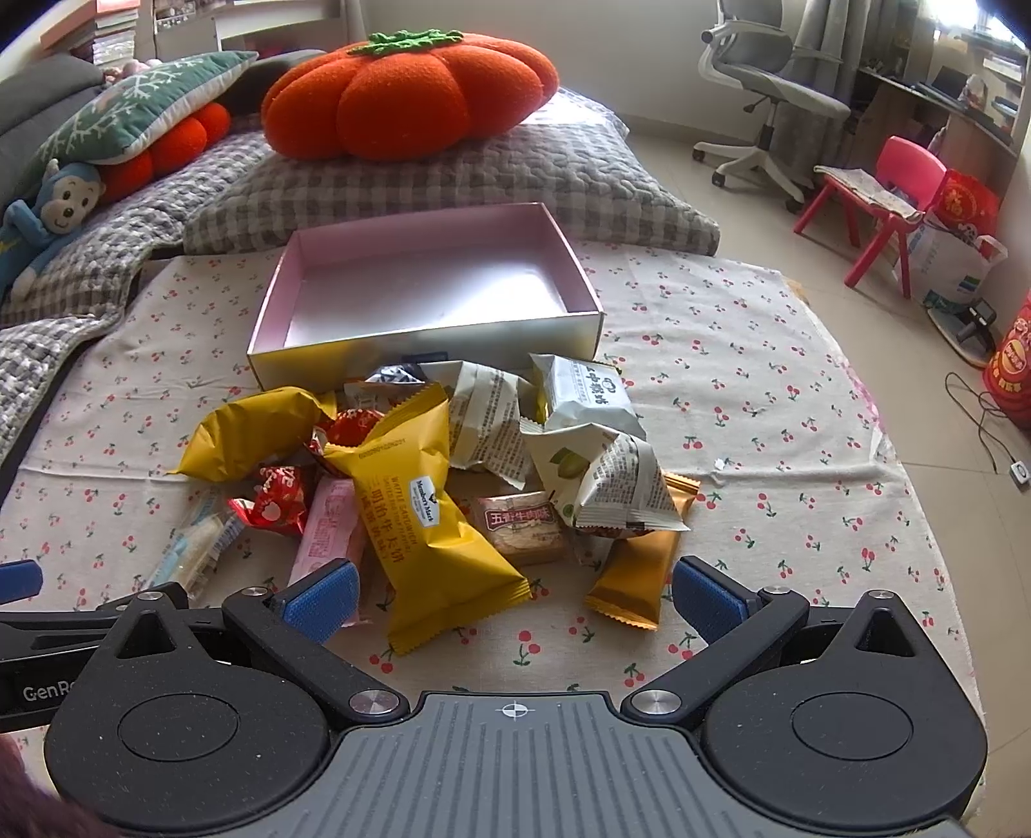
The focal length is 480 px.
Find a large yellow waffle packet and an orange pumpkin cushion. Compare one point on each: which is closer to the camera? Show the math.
Large yellow waffle packet: at (429, 516), depth ≈ 20.7 cm
Orange pumpkin cushion: at (413, 91), depth ≈ 37.1 cm
Depths: 20.7 < 37.1
Closer: large yellow waffle packet
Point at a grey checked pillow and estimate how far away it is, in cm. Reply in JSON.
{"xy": [452, 187], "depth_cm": 45.3}
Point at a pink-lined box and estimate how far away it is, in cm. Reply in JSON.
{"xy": [426, 284], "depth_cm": 41.2}
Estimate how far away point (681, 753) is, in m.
0.05
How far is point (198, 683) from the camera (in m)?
0.05
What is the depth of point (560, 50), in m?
1.57
